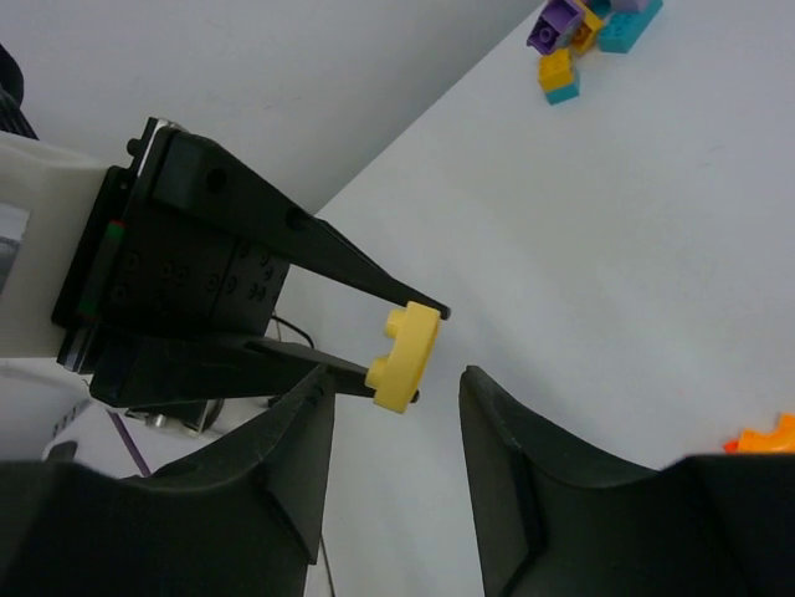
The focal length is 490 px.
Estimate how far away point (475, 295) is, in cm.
47.8
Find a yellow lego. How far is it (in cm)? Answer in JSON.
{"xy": [555, 67], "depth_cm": 49.5}
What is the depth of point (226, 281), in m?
0.185
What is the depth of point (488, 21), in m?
0.694
